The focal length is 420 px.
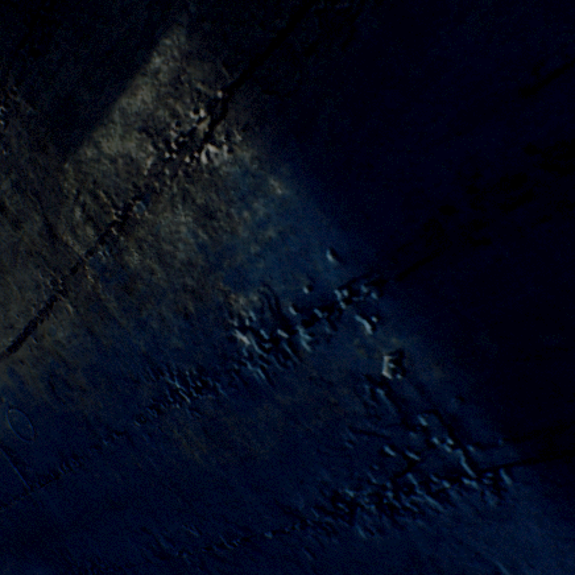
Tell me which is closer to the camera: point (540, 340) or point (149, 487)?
point (540, 340)

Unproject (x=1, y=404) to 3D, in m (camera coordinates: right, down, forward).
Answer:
(-0.83, 0.33, 1.17)

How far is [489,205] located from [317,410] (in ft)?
1.39

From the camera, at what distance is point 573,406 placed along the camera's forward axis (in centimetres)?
59

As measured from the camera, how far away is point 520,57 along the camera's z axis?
0.46 m

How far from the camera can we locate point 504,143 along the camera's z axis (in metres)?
0.50

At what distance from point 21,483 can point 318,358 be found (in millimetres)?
1170

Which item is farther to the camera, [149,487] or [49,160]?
[149,487]

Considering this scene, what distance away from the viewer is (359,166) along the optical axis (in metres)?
0.56

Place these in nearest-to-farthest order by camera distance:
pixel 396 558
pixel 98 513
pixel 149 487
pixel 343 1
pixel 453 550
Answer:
pixel 343 1, pixel 453 550, pixel 396 558, pixel 149 487, pixel 98 513

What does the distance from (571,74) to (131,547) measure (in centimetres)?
137

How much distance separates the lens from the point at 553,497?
65 centimetres

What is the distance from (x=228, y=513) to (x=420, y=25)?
956 millimetres

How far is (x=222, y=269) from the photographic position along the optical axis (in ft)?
2.32

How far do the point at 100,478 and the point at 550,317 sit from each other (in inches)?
42.4

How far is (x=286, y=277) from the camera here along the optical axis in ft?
2.19

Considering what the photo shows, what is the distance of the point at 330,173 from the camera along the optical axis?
0.58 meters

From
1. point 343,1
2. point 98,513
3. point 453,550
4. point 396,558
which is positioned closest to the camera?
point 343,1

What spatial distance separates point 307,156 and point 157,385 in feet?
1.89

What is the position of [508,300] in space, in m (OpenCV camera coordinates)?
(0.27, 0.01, 0.57)

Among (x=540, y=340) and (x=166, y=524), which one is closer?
(x=540, y=340)

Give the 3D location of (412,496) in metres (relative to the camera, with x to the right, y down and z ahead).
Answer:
(0.20, 0.34, 0.74)

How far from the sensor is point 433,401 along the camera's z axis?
2.17 feet
